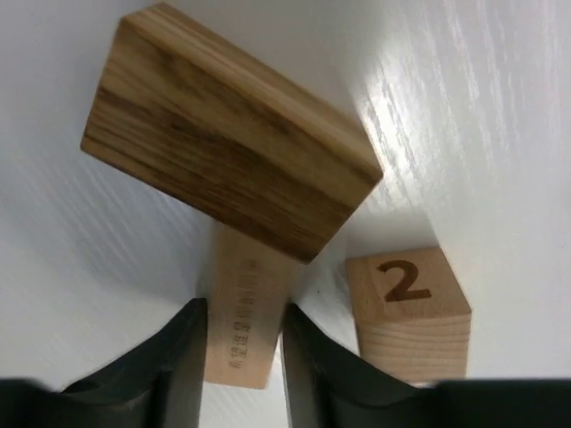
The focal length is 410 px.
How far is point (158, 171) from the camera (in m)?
0.09
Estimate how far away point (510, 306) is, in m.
0.14
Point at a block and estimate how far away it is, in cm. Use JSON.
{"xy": [411, 308], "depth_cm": 11.1}
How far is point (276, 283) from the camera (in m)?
0.13
